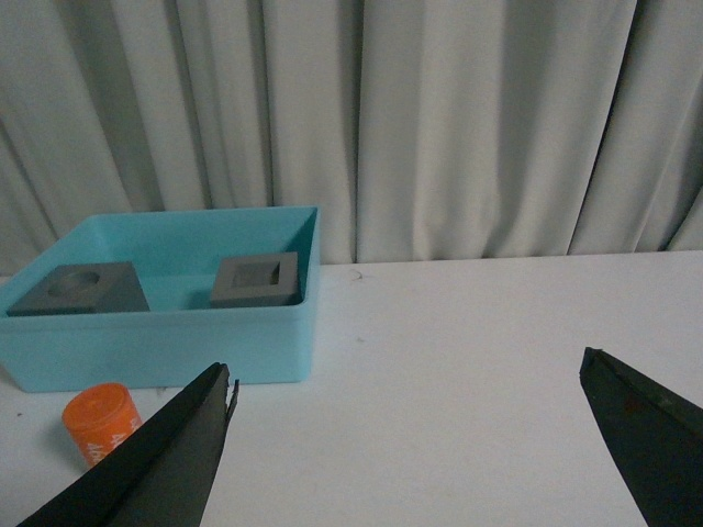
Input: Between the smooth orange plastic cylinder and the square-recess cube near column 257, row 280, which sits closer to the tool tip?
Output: smooth orange plastic cylinder
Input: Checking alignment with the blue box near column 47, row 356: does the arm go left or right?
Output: left
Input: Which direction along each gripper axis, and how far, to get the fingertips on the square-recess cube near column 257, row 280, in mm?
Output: left: 113; down: 182; forward: 333
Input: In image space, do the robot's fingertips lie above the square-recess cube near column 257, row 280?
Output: no
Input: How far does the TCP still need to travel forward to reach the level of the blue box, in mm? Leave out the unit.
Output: 246
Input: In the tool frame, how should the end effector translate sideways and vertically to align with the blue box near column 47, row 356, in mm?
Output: left: 306; down: 216
